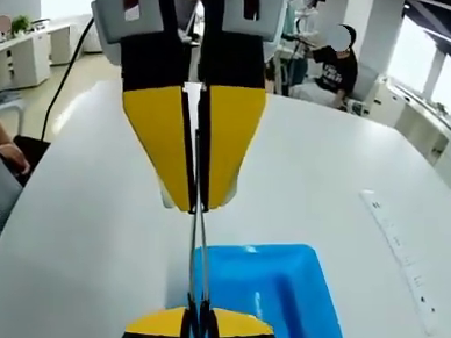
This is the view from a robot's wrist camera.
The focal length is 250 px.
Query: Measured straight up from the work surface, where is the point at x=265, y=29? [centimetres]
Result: 22.5 cm
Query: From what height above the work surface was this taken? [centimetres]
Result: 23.0 cm
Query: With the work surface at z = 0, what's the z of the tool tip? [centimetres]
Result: 9.9 cm
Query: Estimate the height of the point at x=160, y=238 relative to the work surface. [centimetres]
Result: 0.0 cm
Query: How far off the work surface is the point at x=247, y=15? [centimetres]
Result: 23.0 cm
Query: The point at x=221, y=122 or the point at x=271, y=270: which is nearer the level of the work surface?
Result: the point at x=271, y=270
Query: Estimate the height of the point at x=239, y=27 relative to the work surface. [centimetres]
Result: 22.4 cm
